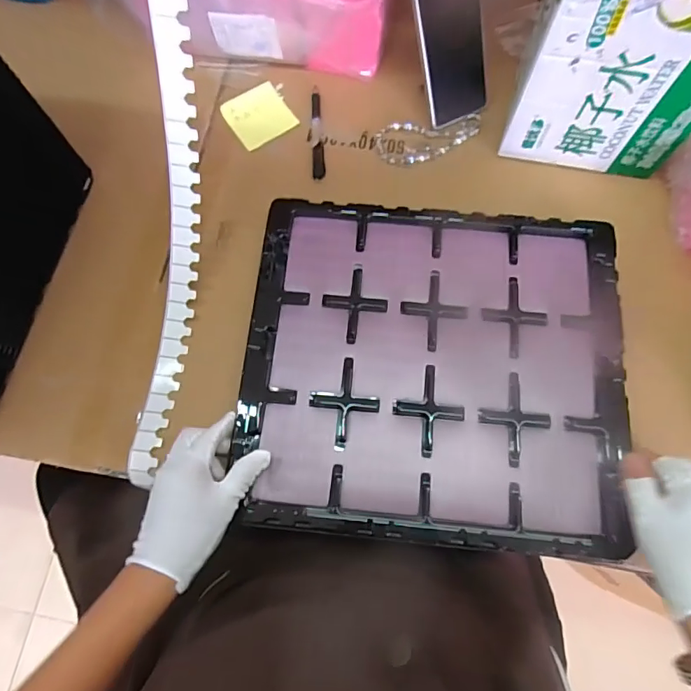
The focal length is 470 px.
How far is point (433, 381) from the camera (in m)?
0.450
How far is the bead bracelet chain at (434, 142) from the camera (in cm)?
56.9
